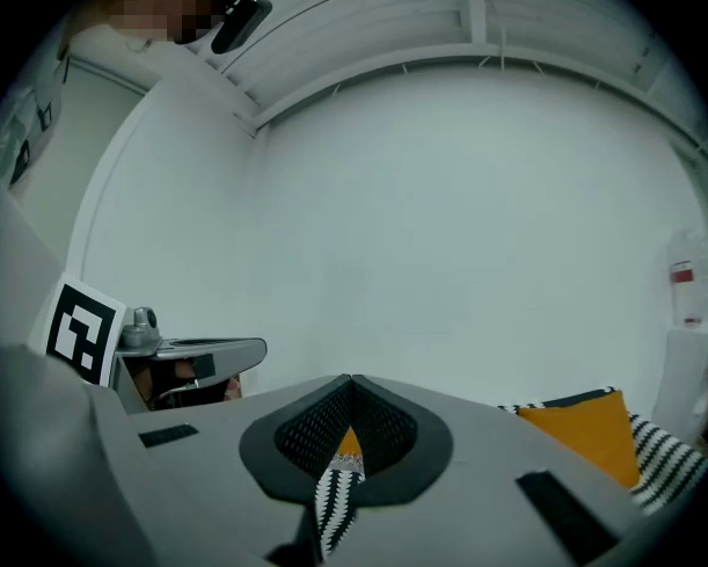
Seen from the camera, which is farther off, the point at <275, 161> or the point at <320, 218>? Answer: the point at <275, 161>
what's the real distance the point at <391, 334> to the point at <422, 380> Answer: 22.5 cm
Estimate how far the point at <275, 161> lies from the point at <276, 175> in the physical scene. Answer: 16.1 cm
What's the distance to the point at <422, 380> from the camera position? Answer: 60.9 cm
